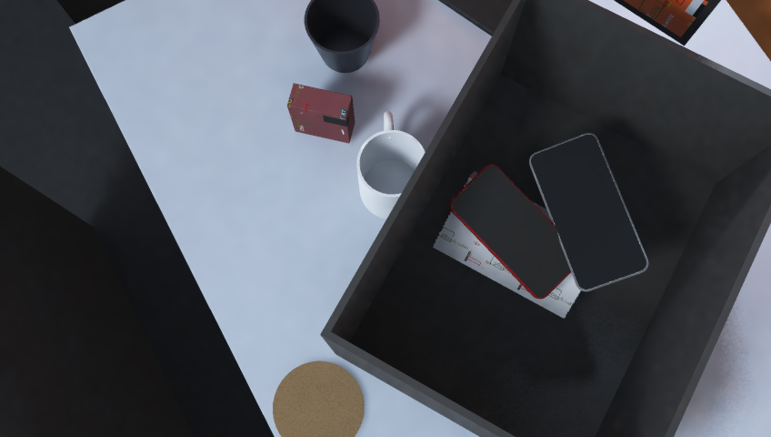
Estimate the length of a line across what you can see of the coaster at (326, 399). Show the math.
Real size ≈ 9.9 cm
Edges: (274, 399), (363, 399)
Size in the image = 363 - 274 = 89 px
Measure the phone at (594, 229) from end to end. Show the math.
Real size ≈ 15.7 cm
Edges: (561, 143), (615, 281)
Size in the image = √((615 - 561)² + (281 - 143)²) = 148 px
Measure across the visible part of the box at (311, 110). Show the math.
Real size ≈ 7.6 cm
Edges: (288, 105), (353, 120)
Size in the image = √((353 - 288)² + (120 - 105)²) = 67 px
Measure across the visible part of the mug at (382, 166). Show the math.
Real size ≈ 9.4 cm
Edges: (362, 202), (403, 132)
Size in the image = √((403 - 362)² + (202 - 132)²) = 81 px
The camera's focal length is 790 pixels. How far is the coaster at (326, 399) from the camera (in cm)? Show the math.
Depth = focal length · real size / size in the image = 790 · 9.9 / 89 = 87.9 cm
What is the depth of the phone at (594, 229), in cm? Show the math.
Depth = focal length · real size / size in the image = 790 · 15.7 / 148 = 83.8 cm
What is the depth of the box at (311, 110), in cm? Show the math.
Depth = focal length · real size / size in the image = 790 · 7.6 / 67 = 89.6 cm
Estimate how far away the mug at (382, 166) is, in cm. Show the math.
Depth = focal length · real size / size in the image = 790 · 9.4 / 81 = 91.7 cm
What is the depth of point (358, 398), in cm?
87.6
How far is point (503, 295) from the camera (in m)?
0.905
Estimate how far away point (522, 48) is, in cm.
88.9
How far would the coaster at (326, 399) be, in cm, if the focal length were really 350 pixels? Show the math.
Depth = focal length · real size / size in the image = 350 · 9.9 / 89 = 38.9 cm
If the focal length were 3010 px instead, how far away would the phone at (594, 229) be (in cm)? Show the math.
Depth = focal length · real size / size in the image = 3010 · 15.7 / 148 = 319.3 cm
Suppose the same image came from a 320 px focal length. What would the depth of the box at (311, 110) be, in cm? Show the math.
Depth = focal length · real size / size in the image = 320 · 7.6 / 67 = 36.3 cm
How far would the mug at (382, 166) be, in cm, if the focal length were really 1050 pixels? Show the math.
Depth = focal length · real size / size in the image = 1050 · 9.4 / 81 = 121.9 cm
